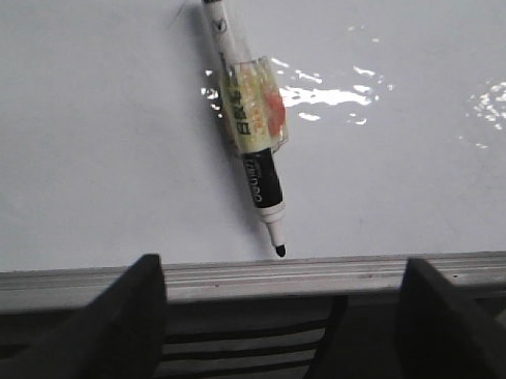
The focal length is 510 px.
How far forward, along the gripper's axis, is the black marker at x=245, y=106 from the tips of the jaws?

The black marker at x=245, y=106: 11.8cm.

sideways offset the black marker at x=245, y=106 vs gripper

From here, 1.6cm left.

